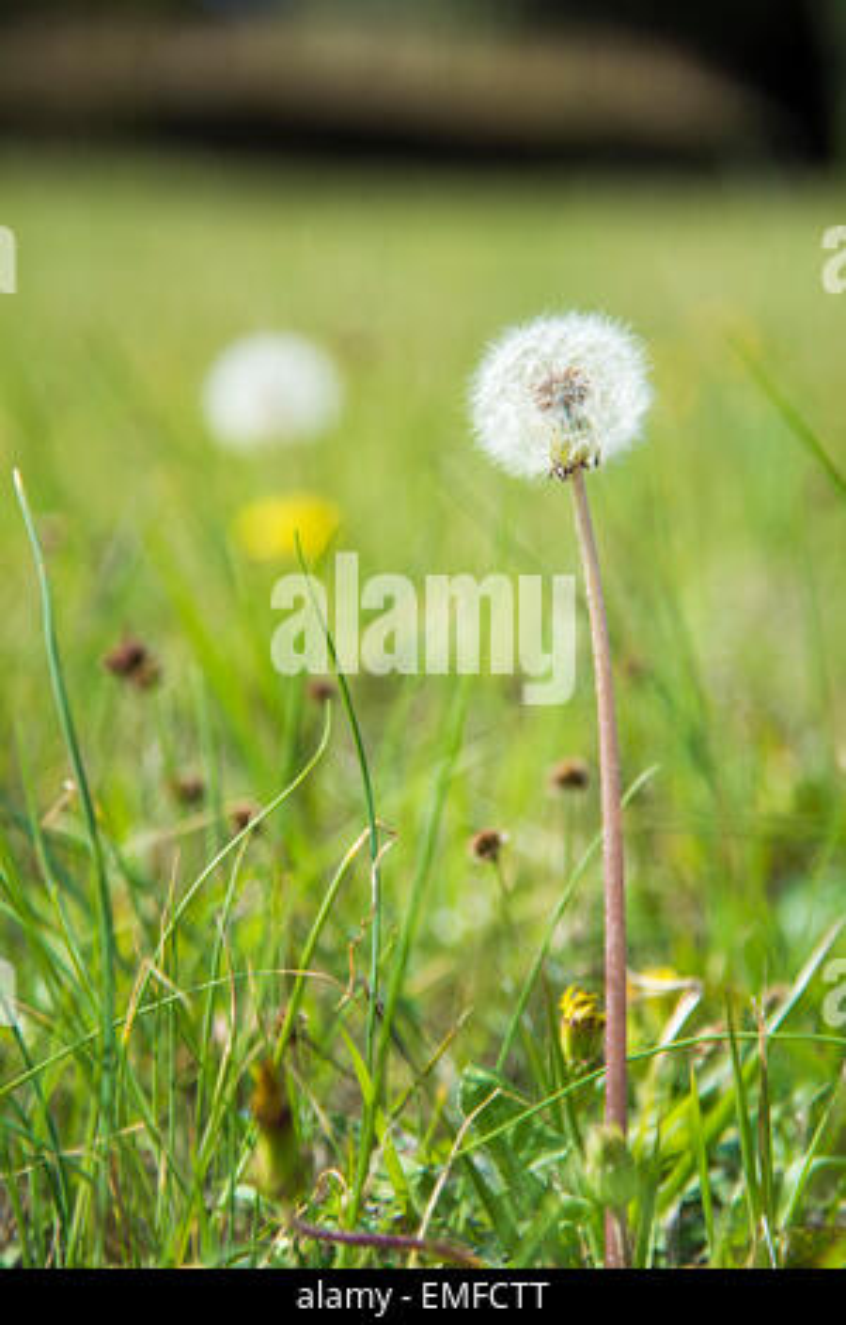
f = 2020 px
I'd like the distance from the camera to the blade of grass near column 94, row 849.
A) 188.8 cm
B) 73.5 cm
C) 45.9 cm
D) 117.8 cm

C

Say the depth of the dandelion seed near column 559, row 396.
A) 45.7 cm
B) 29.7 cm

A

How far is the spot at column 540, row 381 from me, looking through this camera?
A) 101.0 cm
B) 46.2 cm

B

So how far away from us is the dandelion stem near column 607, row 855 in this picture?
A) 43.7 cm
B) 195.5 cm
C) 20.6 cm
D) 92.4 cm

A

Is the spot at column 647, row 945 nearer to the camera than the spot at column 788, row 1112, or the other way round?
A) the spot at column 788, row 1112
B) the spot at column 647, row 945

A

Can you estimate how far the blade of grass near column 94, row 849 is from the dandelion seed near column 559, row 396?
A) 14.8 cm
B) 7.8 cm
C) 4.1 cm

A

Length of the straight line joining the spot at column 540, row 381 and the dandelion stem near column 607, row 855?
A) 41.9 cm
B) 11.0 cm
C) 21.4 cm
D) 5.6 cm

B

